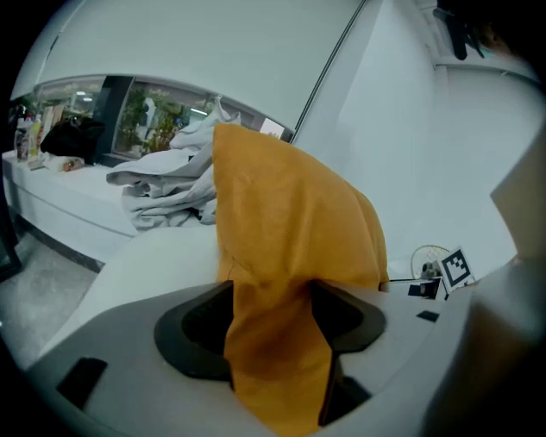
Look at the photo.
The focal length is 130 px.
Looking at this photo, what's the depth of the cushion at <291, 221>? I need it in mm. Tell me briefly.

85 millimetres from the camera.

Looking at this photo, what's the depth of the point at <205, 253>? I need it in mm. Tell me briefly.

Looks like 194 millimetres.

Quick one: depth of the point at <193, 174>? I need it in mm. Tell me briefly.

It's roughly 262 millimetres from the lens.

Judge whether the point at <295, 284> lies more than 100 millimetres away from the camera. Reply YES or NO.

NO.

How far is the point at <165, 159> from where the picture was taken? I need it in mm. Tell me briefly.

It's 236 millimetres away.

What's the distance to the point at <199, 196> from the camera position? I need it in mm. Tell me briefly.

I'd estimate 287 millimetres.

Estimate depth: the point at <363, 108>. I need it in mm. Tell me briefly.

Looks like 323 millimetres.

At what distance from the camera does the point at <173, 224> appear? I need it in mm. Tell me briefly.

About 286 millimetres from the camera.

